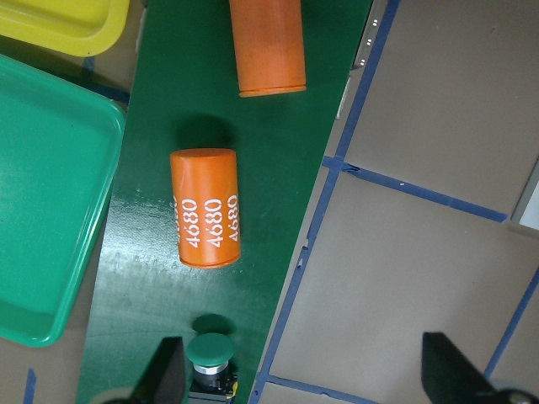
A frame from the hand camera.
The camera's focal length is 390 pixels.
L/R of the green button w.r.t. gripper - Left.
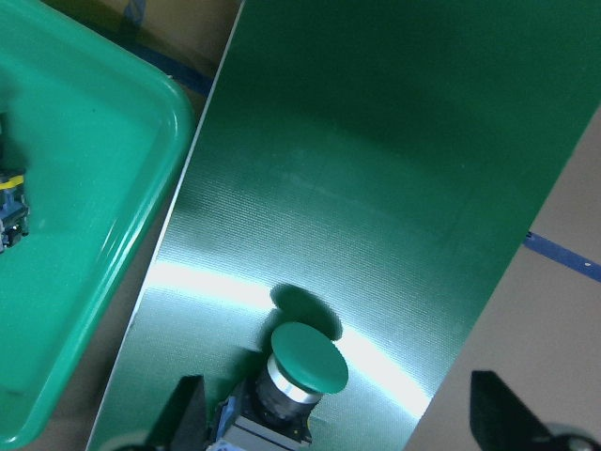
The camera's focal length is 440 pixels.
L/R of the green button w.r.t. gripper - Left.
